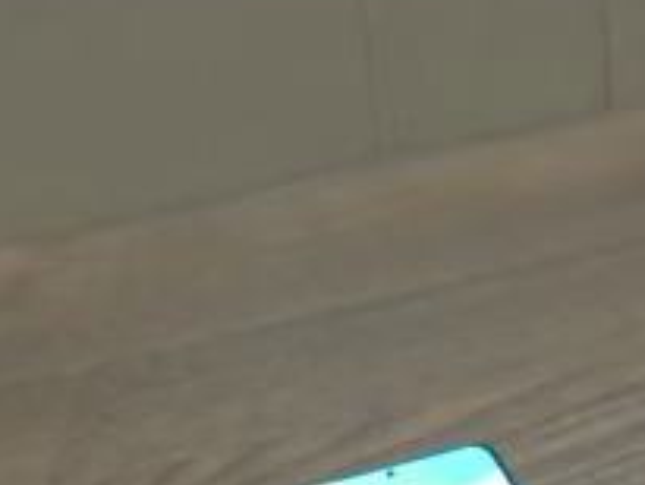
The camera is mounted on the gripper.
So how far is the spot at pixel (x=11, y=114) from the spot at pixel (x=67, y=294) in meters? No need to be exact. About 0.12m
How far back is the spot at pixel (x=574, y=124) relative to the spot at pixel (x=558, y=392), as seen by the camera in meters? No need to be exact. About 0.24m
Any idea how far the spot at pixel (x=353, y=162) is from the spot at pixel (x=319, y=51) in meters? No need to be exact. About 0.07m
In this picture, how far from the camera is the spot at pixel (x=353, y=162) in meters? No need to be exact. About 0.64m
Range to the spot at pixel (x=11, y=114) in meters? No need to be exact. About 0.59m
